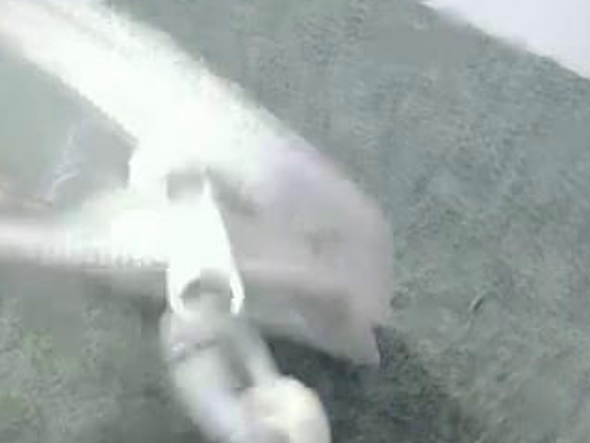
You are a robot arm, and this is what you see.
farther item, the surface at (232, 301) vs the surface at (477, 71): surface at (477, 71)
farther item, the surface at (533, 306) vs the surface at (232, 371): surface at (533, 306)
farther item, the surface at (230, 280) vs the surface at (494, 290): surface at (494, 290)
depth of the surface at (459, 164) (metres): 0.358
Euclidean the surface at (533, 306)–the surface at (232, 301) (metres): 0.211
